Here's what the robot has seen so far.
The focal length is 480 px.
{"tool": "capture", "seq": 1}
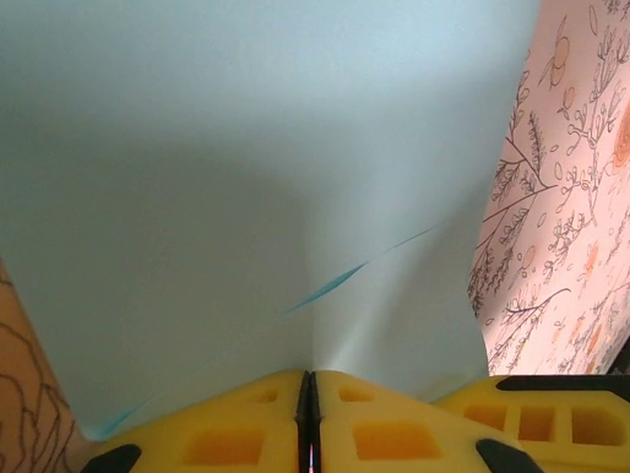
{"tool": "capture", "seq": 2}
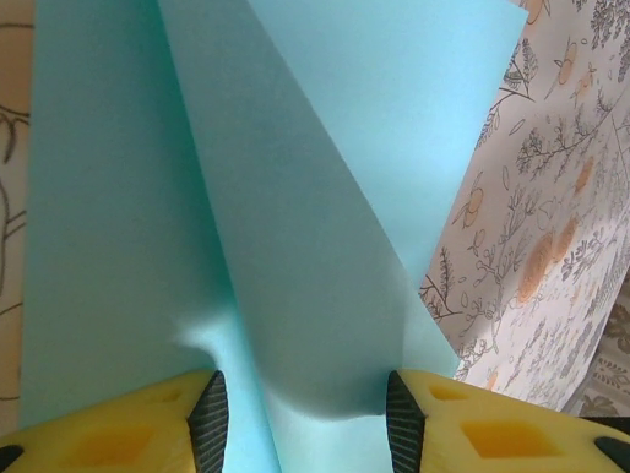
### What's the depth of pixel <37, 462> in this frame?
59 millimetres.

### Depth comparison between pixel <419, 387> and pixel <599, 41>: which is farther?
Pixel <599, 41>.

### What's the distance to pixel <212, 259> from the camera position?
82 millimetres.

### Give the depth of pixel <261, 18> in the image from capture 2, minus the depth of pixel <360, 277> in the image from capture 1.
-27 millimetres.

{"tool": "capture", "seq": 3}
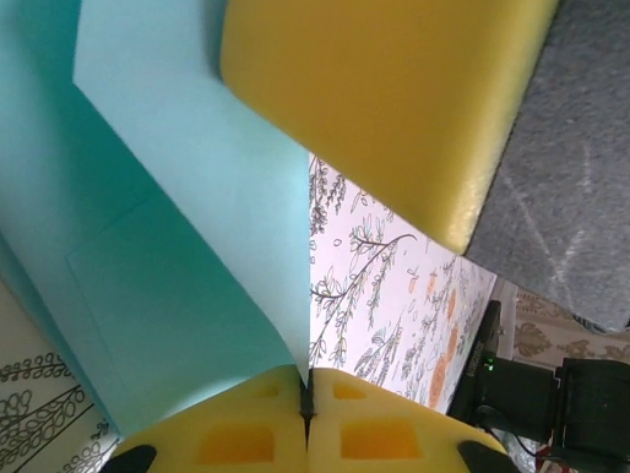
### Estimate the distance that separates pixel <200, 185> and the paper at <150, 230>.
18 millimetres.

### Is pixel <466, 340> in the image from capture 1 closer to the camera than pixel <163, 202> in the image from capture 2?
No.

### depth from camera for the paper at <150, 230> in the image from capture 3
86 millimetres.

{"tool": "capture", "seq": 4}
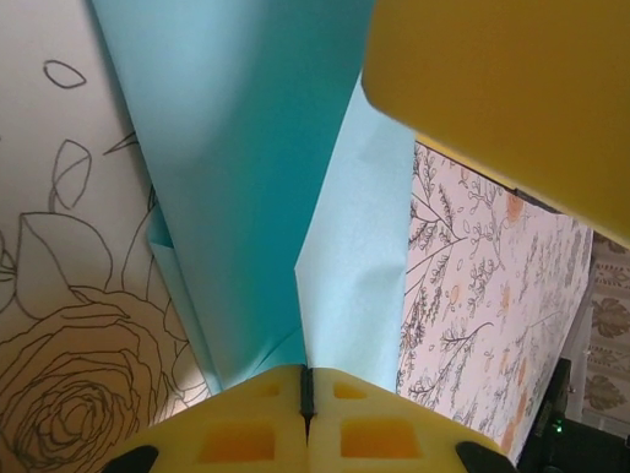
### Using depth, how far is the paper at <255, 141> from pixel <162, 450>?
54 millimetres.

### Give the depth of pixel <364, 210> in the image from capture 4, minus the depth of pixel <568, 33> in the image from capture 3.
47 millimetres.

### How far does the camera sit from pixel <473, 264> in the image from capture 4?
234 millimetres.

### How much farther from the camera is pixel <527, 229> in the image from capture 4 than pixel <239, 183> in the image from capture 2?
241 millimetres.

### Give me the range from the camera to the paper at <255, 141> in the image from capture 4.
89 millimetres.

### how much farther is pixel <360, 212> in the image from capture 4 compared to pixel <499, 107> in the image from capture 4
42 millimetres.

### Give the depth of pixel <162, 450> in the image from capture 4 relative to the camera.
62 millimetres.

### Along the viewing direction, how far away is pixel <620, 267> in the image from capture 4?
661 millimetres.

